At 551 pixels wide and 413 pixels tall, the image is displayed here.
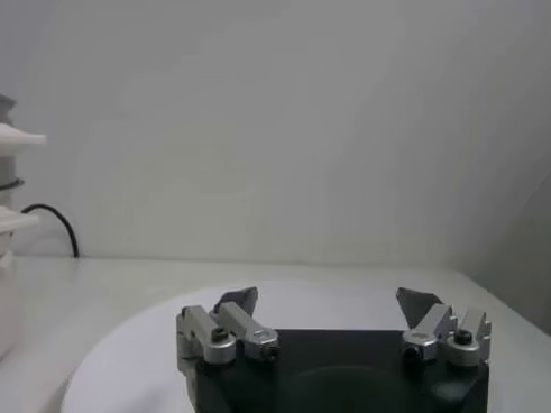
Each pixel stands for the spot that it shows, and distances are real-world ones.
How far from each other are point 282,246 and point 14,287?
35.9 centimetres

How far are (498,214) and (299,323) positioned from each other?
424mm

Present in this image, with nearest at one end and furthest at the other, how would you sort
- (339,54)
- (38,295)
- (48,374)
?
1. (48,374)
2. (38,295)
3. (339,54)

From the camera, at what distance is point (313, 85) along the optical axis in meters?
0.567

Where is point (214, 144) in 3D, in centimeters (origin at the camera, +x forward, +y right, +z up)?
(58.9, -9.3, 9.8)

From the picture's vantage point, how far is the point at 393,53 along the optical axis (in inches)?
21.75

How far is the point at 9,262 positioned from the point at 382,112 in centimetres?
49.9

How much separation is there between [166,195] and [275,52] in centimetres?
28.1

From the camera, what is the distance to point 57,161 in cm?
60.4

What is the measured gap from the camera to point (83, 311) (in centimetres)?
42.5

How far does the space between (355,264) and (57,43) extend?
57.4 cm

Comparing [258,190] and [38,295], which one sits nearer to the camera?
[38,295]

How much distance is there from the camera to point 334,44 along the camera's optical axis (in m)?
0.555

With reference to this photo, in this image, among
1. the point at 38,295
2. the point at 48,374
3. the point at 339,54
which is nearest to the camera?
the point at 48,374

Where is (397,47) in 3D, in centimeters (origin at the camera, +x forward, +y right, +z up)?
(55.1, 18.9, 24.5)

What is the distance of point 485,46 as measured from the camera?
544 mm

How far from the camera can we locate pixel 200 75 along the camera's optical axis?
0.576 m

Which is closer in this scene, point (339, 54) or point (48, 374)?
point (48, 374)

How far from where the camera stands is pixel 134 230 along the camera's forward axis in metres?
0.615

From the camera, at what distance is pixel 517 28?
1.763 feet

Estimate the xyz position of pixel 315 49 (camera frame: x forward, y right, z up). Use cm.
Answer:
(55.8, 6.3, 23.9)

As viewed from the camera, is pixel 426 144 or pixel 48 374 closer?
pixel 48 374

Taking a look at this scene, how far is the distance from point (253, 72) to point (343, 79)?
0.461 feet
